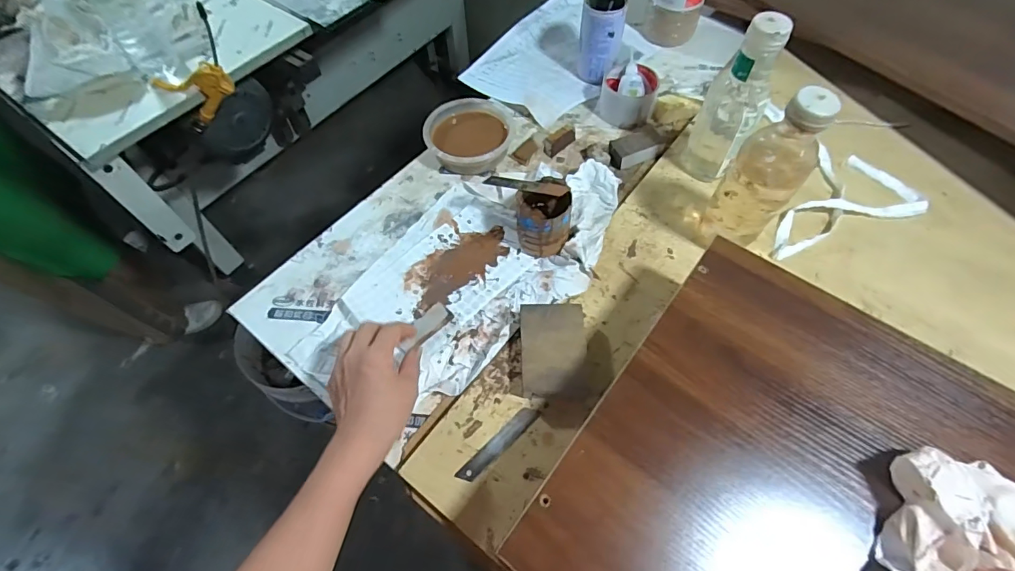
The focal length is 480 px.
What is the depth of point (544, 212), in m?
0.555
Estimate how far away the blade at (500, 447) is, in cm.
47.6
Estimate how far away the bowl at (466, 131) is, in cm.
69.2
